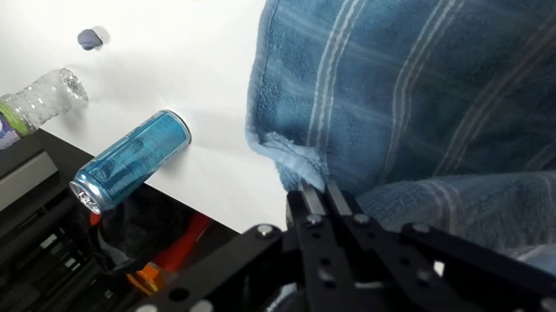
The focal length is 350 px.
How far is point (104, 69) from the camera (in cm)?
53.6
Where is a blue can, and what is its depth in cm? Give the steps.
Position in the image: (125, 165)
Endpoints: (80, 201), (182, 120)
Apparent span = √((182 − 80)² + (201 − 120)²) = 130 px
True span ≈ 17.0 cm
Depth = focal length × true span ÷ apparent span = 350 × 17.0 ÷ 130 = 45.8 cm
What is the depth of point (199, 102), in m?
0.451
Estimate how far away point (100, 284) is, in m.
4.942
